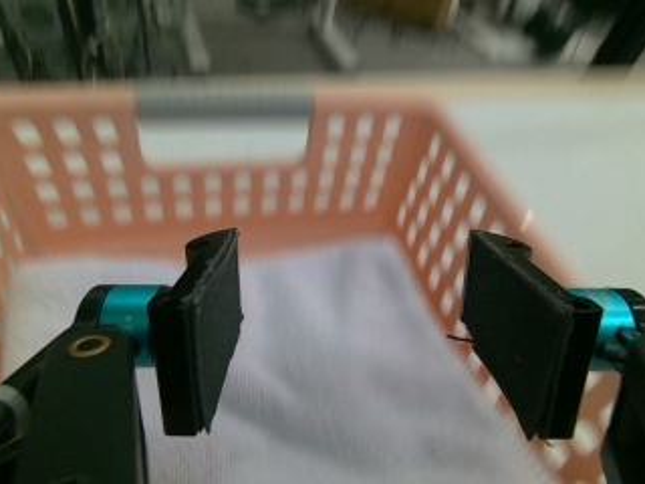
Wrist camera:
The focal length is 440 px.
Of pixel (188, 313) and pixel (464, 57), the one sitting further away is pixel (464, 57).
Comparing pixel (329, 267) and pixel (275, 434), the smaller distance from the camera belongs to pixel (275, 434).
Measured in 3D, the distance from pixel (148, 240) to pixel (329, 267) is 10 centimetres.
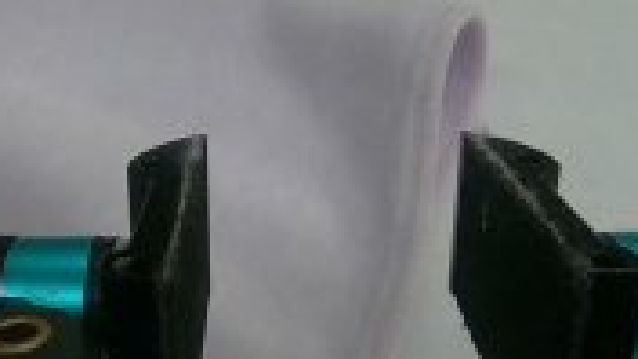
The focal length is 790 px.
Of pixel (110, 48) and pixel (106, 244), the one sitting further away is pixel (110, 48).
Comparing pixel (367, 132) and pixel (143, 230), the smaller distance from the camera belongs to pixel (143, 230).
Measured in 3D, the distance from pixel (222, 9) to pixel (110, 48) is 3 centimetres.
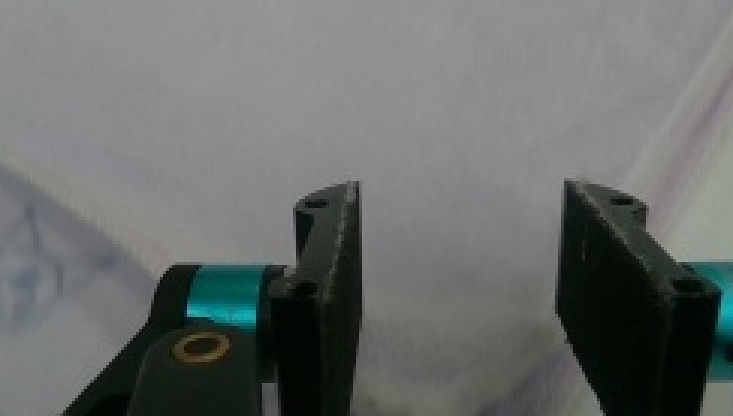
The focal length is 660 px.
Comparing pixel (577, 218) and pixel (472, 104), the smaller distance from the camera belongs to pixel (577, 218).
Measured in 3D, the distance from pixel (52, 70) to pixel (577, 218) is 15 centimetres.
